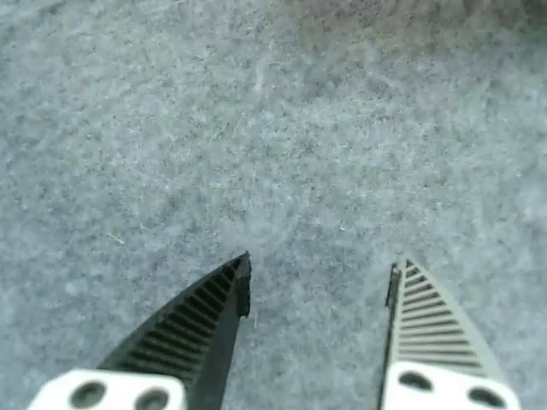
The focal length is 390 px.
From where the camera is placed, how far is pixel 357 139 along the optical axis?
0.466 ft

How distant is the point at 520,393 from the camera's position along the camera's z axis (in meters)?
0.13

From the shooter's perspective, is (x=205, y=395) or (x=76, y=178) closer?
(x=205, y=395)

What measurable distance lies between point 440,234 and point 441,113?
4.4 cm

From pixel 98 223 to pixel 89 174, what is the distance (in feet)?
0.06

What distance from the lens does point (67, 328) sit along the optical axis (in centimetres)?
14.0

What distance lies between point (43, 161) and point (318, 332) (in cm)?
12.2

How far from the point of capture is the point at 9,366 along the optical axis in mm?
140

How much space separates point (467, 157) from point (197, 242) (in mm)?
102

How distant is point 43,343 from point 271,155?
10.8 centimetres

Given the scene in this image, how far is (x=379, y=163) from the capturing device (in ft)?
0.46

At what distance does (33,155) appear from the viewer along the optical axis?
0.15 m

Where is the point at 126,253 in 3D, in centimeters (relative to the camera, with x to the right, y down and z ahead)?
(-5.4, 1.8, 14.2)

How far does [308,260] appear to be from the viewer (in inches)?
5.43

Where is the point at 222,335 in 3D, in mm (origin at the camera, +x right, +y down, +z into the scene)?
(-13, 34, 102)

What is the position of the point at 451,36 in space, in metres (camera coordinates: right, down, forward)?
(0.066, -0.063, 0.144)

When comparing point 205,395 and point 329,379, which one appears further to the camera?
point 329,379

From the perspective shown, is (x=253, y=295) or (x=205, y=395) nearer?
(x=205, y=395)

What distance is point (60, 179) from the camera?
14.7cm

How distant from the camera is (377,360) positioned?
0.13 metres

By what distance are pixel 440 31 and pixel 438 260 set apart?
0.279ft
